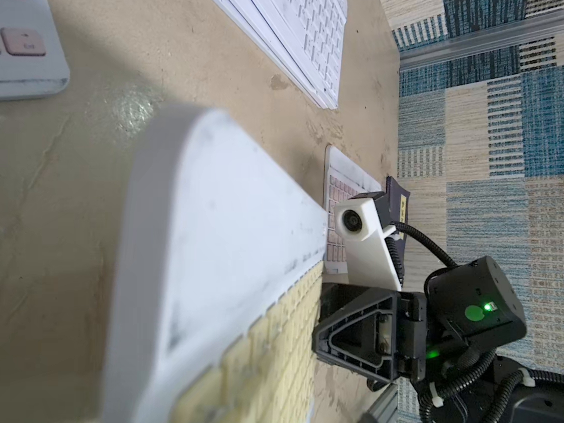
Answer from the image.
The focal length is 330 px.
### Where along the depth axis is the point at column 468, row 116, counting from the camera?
Somewhere near 727 mm.

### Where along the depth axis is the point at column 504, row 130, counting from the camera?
Somewhere near 690 mm.

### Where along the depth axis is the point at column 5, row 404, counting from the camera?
Somewhere near 129 mm.

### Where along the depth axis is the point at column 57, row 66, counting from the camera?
Somewhere near 142 mm.

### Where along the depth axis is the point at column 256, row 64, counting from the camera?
Somewhere near 265 mm.

